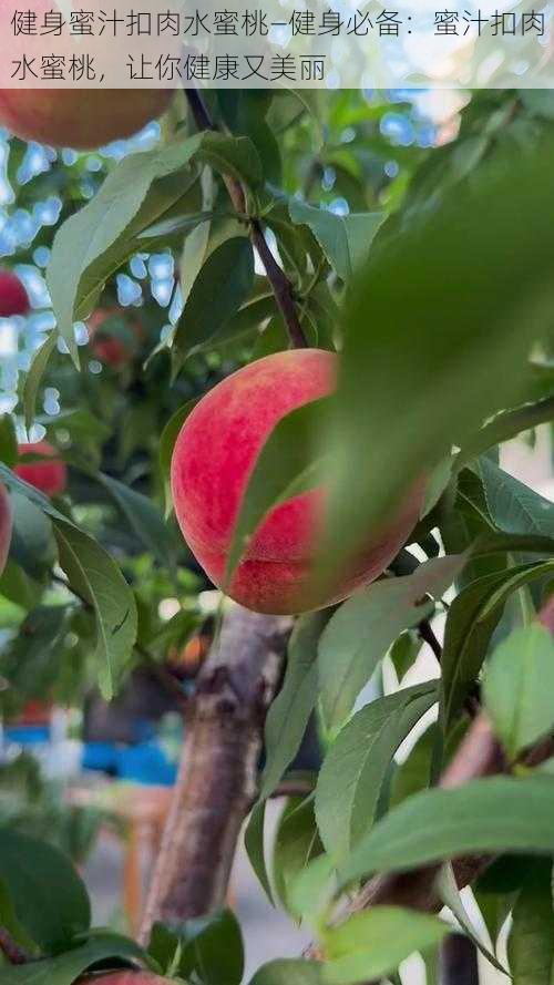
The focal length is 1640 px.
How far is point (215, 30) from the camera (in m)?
0.684
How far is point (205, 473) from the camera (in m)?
0.552
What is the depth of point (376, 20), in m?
0.786
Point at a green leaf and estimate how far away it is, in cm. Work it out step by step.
Location: (109, 231)
Edges: (58, 328), (195, 135)
Apparent span = √((195 - 58)² + (328 - 135)²) = 237 px
True span ≈ 7.7 cm
Depth = focal length × true span / apparent span = 1640 × 7.7 / 237 = 53.3 cm
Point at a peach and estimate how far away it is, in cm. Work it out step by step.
Location: (231, 471)
Edges: (233, 373), (304, 611)
Apparent span = √((304 - 233)² + (611 - 373)²) = 248 px
True span ≈ 8.3 cm
Depth = focal length × true span / apparent span = 1640 × 8.3 / 248 = 54.9 cm
